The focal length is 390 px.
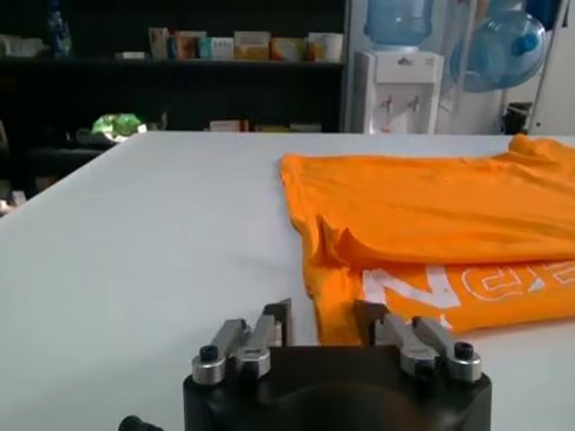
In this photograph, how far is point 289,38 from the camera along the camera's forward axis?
1.69m

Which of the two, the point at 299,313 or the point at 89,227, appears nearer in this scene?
the point at 299,313

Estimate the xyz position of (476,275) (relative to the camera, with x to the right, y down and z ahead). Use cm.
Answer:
(13.6, 4.3, 27.1)

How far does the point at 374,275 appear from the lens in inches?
10.74

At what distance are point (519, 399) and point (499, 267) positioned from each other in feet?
0.40

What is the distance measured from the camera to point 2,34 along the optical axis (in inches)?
67.83

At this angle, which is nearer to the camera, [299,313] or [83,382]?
[83,382]

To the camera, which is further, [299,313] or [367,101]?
[367,101]

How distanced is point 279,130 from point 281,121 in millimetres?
86

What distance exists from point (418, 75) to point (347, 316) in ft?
4.66

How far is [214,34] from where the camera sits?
1.73m

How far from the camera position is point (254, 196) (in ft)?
1.35

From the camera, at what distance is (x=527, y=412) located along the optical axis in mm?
174

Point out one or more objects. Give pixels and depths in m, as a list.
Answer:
- hem [339, 307]: 0.241 m

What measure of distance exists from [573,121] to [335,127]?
1.19 metres

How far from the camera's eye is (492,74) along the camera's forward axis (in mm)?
1450

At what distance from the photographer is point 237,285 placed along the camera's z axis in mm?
270

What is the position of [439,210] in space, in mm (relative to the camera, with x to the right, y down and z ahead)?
(149, -5, 371)
